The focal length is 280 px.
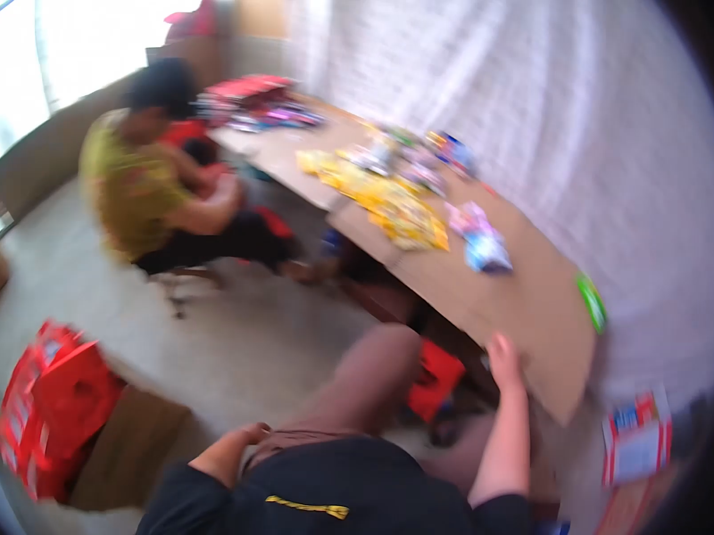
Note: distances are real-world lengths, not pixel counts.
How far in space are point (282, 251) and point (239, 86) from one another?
970mm

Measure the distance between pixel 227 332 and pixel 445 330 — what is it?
85.8 cm

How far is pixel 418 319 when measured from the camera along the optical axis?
1.035 meters

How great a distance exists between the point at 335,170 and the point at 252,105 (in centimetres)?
62.7

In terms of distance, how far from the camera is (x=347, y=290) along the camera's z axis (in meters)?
1.100

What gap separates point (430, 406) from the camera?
825 millimetres

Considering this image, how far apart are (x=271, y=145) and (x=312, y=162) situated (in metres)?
0.219

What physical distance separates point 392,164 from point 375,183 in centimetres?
13.4

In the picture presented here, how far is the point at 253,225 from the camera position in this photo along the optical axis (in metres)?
0.884

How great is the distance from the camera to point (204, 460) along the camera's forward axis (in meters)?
0.344

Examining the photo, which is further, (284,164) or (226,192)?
(284,164)

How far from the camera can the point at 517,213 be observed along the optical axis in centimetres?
96.0

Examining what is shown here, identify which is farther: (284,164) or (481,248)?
(284,164)

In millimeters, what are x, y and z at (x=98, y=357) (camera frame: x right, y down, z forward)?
(-631, 240, 426)

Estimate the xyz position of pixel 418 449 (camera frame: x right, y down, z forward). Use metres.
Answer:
(0.231, 0.625, 0.781)

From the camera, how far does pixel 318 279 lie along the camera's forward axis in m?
1.097

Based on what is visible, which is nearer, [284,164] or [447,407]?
[447,407]

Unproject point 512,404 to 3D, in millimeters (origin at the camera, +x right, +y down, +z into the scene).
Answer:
(318, 271, 432)

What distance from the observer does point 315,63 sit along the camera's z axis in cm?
115.3

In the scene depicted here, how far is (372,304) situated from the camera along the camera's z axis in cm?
107.7

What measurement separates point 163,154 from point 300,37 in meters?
1.028
